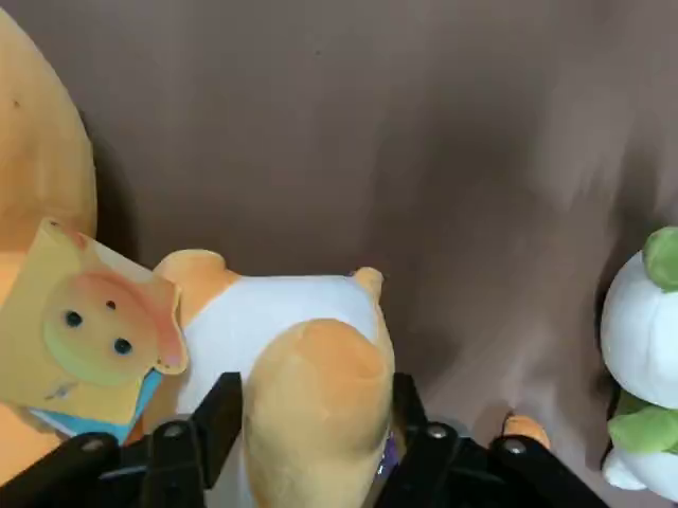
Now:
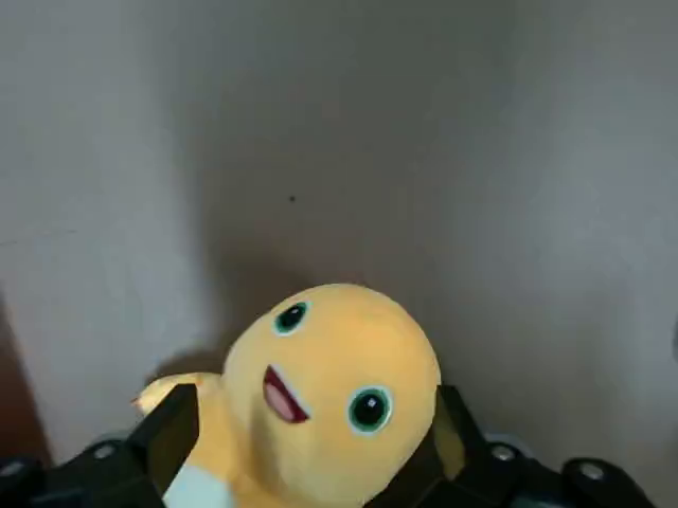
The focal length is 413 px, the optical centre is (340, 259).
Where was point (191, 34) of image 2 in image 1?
out of view
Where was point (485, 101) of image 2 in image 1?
[331, 110]
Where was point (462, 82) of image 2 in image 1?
[312, 81]
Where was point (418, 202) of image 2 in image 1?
[226, 186]
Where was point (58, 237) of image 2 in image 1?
out of view
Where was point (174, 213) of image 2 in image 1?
out of view
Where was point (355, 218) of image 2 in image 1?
[147, 175]
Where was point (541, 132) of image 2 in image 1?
[379, 166]
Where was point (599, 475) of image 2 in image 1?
on the gripper
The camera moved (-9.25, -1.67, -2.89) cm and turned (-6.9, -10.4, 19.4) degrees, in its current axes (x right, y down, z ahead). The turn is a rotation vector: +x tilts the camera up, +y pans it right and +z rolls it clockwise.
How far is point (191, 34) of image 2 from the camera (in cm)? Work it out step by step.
In image 1: out of view, so can't triangulate
Depth ≈ 24.0 cm
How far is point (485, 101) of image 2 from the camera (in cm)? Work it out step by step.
In image 1: (331, 110)
Lens distortion: small
Without the rotation = (331, 110) rotated by (6.9, 10.4, -19.4) degrees = (346, 51)
Disparity in x = 346 - 485 = -139 px
Pixels from centre = 346 - 340 = 6 px
Depth = (focal length * move right - pixels from centre * move ahead) / disparity = (413 * (-9.25) - 6 * (-2.89)) / (-139) = (-3820.25 - (-17.34)) / (-139) = -3802.91 / (-139) = 27.4 cm
